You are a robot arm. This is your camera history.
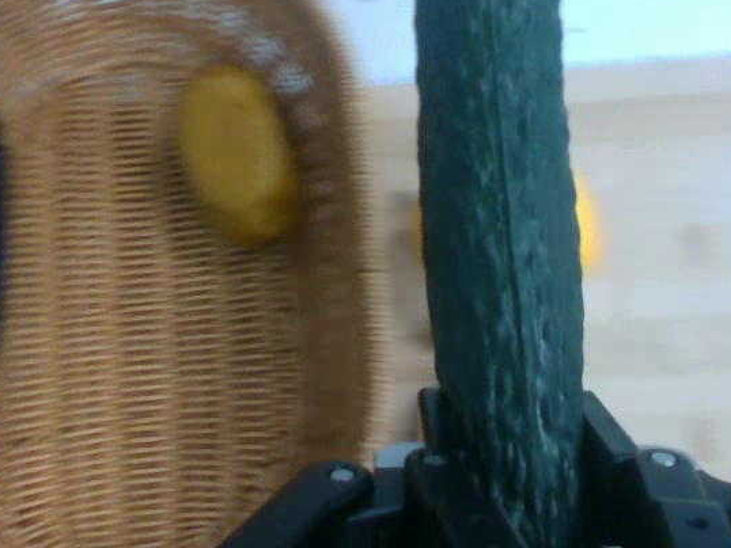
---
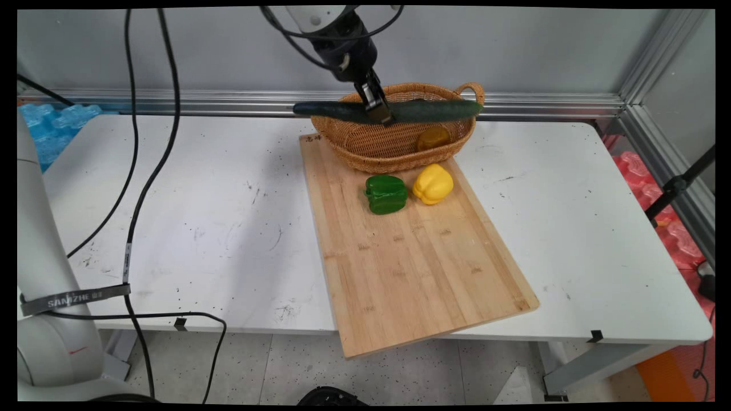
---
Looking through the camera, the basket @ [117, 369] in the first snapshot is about 16 inches away.
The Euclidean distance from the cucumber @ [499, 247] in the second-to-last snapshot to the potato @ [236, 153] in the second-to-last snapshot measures 10 inches.
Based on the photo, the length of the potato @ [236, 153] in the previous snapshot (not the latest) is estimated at 4 inches.
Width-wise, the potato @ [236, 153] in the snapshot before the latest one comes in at 2 inches.
